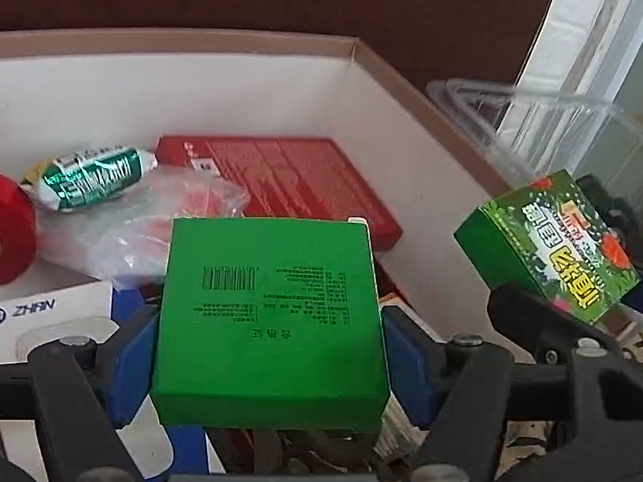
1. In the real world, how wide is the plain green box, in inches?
2.2
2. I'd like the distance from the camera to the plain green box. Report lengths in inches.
5.4
